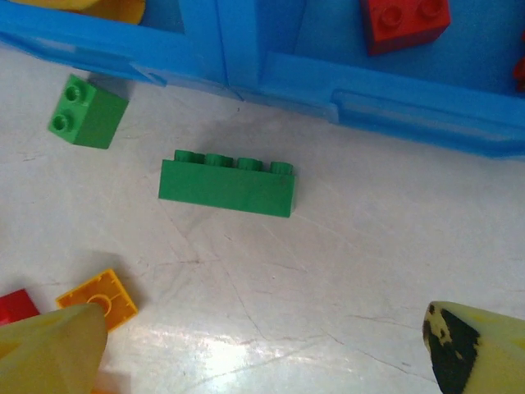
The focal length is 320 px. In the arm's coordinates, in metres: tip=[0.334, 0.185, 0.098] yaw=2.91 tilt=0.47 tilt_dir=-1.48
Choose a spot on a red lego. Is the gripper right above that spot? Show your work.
Red lego: at (398, 25)
Spot straight below the gripper: (287, 259)
Gap right in the picture ≈ 0.051 m
Gap up in the picture ≈ 0.108 m
Picture right, in the arm's axes = (cos(yaw), sin(yaw)) = (cos(2.91), sin(2.91)) = (-0.973, 0.230)
Picture up, in the arm's axes = (-sin(yaw), cos(yaw)) = (-0.230, -0.973)
Move = gap right × picture right + gap up × picture up = 0.051 × (-0.973, 0.230) + 0.108 × (-0.230, -0.973) = (-0.074, -0.093) m
Goal = tip + move = (0.334, 0.185) + (-0.074, -0.093) = (0.260, 0.092) m
Length of the move = √((-0.074)² + (-0.093)²) = 0.119 m
Lined up (within 0.02 m)? 0.119 ≥ 0.02, so no
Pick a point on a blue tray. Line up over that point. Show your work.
Blue tray: at (296, 57)
Spot straight below the gripper: (287, 259)
Gap right in the picture ≈ 0.009 m
Gap up in the picture ≈ 0.084 m
Picture right, in the arm's axes = (cos(yaw), sin(yaw)) = (cos(2.91), sin(2.91)) = (-0.973, 0.230)
Picture up, in the arm's axes = (-sin(yaw), cos(yaw)) = (-0.230, -0.973)
Move = gap right × picture right + gap up × picture up = 0.009 × (-0.973, 0.230) + 0.084 × (-0.230, -0.973) = (-0.028, -0.080) m
Goal = tip + move = (0.334, 0.185) + (-0.028, -0.080) = (0.306, 0.105) m
Length of the move = √((-0.028)² + (-0.080)²) = 0.085 m
Lined up before moving (within 0.02 m)? 0.085 ≥ 0.02, so no
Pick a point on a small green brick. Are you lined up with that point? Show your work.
Small green brick: at (88, 114)
Spot straight below the gripper: (287, 259)
Gap right in the picture ≈ -0.098 m
Gap up in the picture ≈ 0.077 m
Picture right, in the arm's axes = (cos(yaw), sin(yaw)) = (cos(2.91), sin(2.91)) = (-0.973, 0.230)
Picture up, in the arm's axes = (-sin(yaw), cos(yaw)) = (-0.230, -0.973)
Move = gap right × picture right + gap up × picture up = -0.098 × (-0.973, 0.230) + 0.077 × (-0.230, -0.973) = (0.078, -0.097) m
Goal = tip + move = (0.334, 0.185) + (0.078, -0.097) = (0.412, 0.088) m
Length of the move = √(0.078² + (-0.097)²) = 0.124 m
Lined up (within 0.02 m)? 0.124 ≥ 0.02, so no
